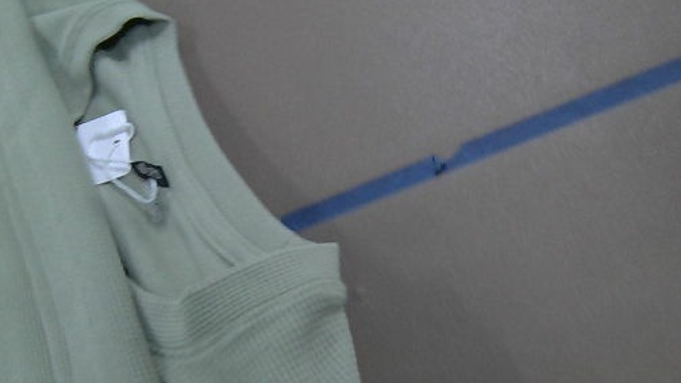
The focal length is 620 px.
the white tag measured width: 2.2 cm.
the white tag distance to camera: 30.2 cm.
